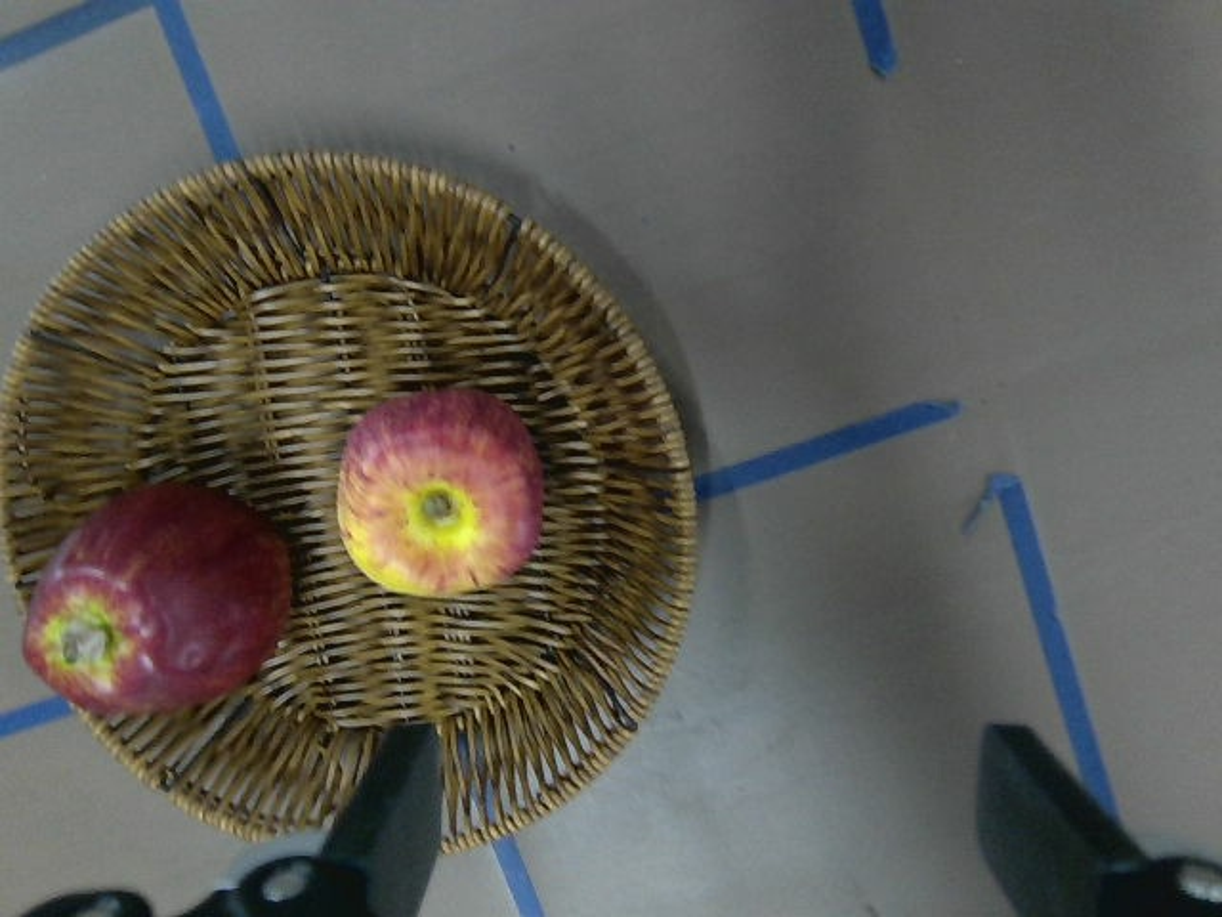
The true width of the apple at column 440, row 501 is 2.5 in.
